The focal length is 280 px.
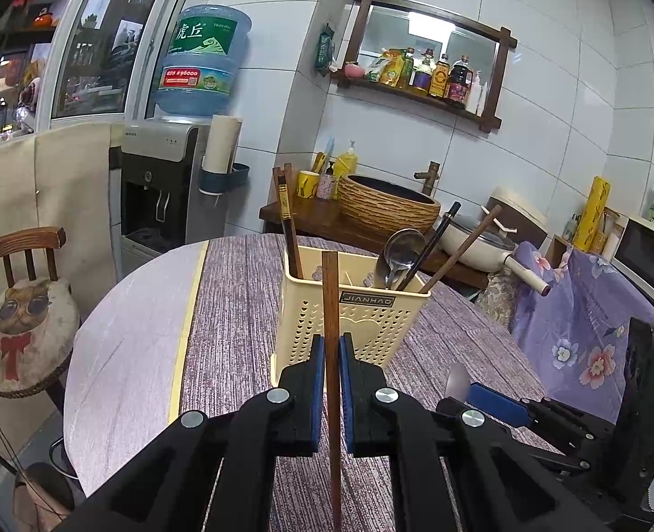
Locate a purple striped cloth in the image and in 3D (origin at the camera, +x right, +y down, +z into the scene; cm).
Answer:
(236,329), at (-12.6, 8.8, 36.5)

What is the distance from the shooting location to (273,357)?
0.334 meters

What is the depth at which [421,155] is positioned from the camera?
110.9 centimetres

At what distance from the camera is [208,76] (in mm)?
626

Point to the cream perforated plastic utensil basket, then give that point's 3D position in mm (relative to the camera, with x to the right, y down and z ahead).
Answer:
[354, 316], at (25, 46, 253)

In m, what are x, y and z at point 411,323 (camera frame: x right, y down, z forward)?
(0.087, 0.059, 0.272)

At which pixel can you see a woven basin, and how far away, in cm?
(388, 202), 81.3 cm

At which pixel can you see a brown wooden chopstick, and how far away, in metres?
(331,329), 0.116 metres

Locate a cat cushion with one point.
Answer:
(22, 312)

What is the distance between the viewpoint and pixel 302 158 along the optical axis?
3.657ft

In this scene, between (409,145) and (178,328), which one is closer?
(178,328)

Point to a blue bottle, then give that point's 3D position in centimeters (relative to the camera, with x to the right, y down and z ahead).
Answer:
(195,66), at (-38.4, -58.0, 58.4)

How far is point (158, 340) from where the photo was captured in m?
0.302

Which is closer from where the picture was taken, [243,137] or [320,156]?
[243,137]

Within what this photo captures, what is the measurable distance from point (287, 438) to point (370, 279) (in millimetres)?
257

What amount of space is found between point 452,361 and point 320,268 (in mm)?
285

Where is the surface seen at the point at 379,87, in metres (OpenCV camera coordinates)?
(0.217, -0.748, 0.980)

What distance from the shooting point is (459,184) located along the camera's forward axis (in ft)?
3.646

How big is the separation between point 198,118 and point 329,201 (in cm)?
62.0

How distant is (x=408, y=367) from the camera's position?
14.71 inches

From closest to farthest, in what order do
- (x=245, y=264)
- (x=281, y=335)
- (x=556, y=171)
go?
(x=281, y=335)
(x=245, y=264)
(x=556, y=171)

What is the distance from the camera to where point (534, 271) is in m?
0.686

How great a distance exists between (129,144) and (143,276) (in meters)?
0.569
